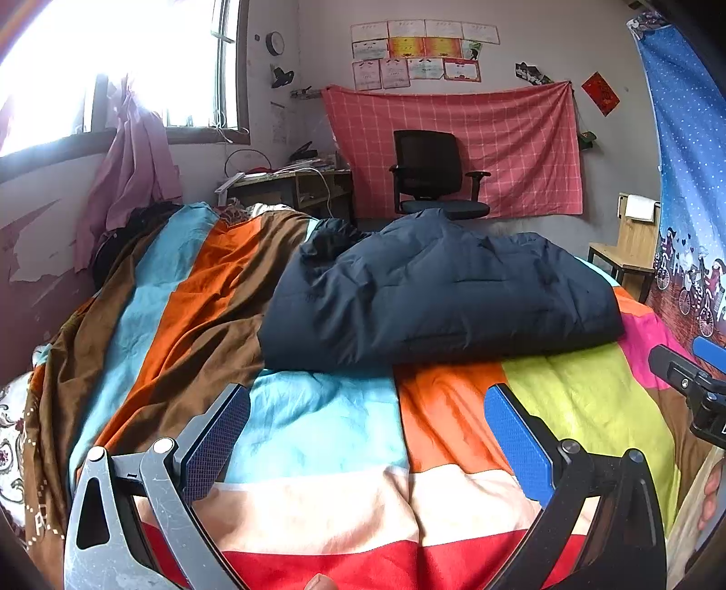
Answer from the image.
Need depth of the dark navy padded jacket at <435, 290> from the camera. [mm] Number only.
304

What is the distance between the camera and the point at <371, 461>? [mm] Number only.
228

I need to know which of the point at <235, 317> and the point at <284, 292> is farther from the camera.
point at <235, 317>

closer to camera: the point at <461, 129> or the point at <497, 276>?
point at <497, 276>

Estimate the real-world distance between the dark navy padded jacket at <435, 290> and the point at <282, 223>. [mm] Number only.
538

